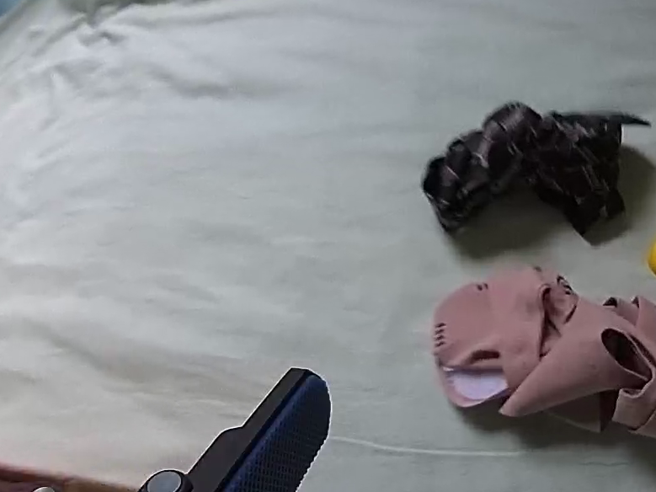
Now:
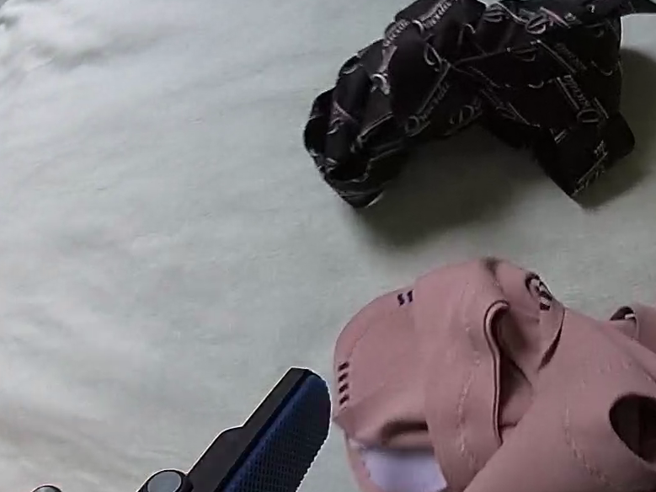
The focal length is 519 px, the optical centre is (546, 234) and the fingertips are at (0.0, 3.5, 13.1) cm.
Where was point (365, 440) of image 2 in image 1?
[455, 365]
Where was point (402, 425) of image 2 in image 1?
[482, 354]
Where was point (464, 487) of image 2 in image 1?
[516, 388]
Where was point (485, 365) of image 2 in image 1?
[535, 320]
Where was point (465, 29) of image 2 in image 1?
[531, 133]
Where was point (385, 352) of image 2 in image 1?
[470, 316]
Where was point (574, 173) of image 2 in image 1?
[586, 223]
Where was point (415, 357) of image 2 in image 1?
[491, 317]
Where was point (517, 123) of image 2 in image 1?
[556, 191]
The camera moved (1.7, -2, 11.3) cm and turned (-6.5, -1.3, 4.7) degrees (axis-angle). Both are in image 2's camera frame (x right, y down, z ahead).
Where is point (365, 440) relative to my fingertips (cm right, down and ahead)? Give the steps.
Match in image 1: (455, 365)
Lens distortion: too large to triangulate
Depth ≈ 12.0 cm
Right of the camera ≈ -4.6 cm
Down from the camera ≈ 5.3 cm
Offset = (right, down, depth) − fingertips = (-4.6, 5.3, 12.0) − (0.0, 3.5, 13.1) = (-4.6, 1.8, -1.1) cm
Between the fingers? maybe
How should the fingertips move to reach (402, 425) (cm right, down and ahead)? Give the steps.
Match in image 1: (482, 354)
Lens distortion: too large to triangulate
Depth ≈ 11.9 cm
Right of the camera ≈ -3.6 cm
Down from the camera ≈ 4.7 cm
Offset = (right, down, depth) − fingertips = (-3.6, 4.7, 11.9) − (0.0, 3.5, 13.1) = (-3.6, 1.2, -1.2) cm
Between the fingers? maybe
